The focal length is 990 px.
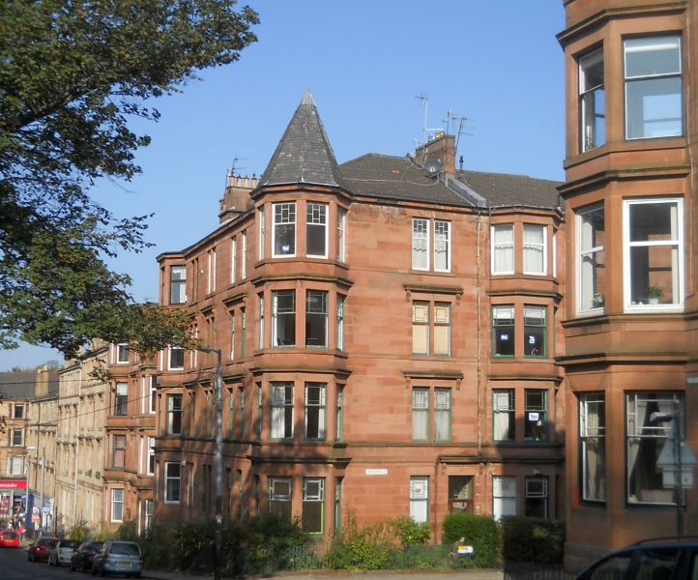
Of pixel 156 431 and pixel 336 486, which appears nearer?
pixel 336 486

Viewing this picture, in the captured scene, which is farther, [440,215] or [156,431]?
[156,431]

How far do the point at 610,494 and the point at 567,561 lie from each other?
209 centimetres

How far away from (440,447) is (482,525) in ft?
11.6

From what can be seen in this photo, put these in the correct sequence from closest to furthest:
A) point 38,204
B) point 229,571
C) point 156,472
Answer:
point 38,204
point 229,571
point 156,472

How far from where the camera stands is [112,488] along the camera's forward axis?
65.4 meters

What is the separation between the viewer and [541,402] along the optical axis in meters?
40.7

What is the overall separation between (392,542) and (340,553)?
8.89ft

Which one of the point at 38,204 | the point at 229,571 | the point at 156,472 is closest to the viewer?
the point at 38,204

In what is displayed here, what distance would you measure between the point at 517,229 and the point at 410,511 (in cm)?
1221

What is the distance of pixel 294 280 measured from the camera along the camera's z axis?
36531 mm

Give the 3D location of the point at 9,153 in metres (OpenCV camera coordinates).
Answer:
(-5.69, -2.29, 16.61)

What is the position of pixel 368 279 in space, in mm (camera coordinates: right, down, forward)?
(779, -399, 38969)

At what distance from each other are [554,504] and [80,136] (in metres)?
28.7

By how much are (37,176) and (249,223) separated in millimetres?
22536

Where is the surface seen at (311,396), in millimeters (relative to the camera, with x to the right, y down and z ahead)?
(-1381, 3964, 36781)

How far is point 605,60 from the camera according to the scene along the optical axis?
1894cm

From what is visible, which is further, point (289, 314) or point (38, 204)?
point (289, 314)

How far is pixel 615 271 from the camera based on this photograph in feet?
60.0

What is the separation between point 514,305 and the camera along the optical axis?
40562 millimetres

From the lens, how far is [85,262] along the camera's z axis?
58.6 ft

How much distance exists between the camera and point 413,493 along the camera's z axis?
3900cm

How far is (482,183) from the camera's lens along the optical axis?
45.5m
